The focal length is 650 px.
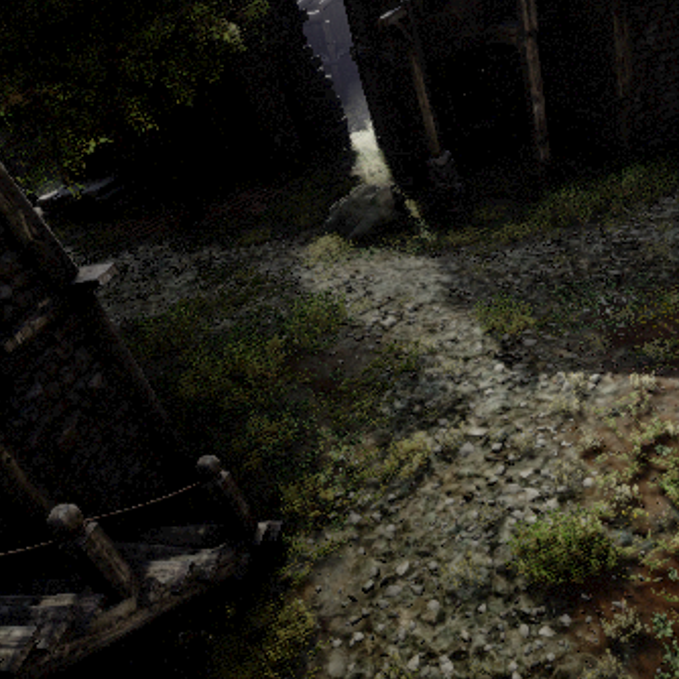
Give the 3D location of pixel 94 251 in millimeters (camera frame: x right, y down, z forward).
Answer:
(-7715, -2782, 22293)

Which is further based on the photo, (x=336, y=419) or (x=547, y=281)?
(x=547, y=281)

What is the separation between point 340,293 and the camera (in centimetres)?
1463

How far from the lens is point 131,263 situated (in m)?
20.2

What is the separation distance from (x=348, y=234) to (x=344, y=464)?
27.6 ft

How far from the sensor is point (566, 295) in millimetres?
12357

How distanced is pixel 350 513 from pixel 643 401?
4.63m

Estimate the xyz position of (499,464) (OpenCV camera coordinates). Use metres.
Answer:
(2.35, 1.82, 9.10)

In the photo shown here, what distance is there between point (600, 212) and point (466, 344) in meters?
5.81

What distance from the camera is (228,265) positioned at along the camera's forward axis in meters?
18.1

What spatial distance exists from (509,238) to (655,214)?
332cm

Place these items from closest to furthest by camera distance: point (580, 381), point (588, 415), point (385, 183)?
1. point (588, 415)
2. point (580, 381)
3. point (385, 183)

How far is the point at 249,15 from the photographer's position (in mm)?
21950

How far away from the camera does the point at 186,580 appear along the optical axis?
281 inches

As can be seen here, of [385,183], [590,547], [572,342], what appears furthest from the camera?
[385,183]

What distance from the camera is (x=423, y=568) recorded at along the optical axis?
7.99m

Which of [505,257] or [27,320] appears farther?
[505,257]

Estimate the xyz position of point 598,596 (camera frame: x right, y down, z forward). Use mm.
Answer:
(2922, 2883, 6843)

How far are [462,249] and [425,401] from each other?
18.3 feet

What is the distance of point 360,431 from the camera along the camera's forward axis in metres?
10.7

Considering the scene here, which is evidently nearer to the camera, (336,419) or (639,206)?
(336,419)

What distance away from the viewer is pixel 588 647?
641 cm

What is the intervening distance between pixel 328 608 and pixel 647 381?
18.6 ft
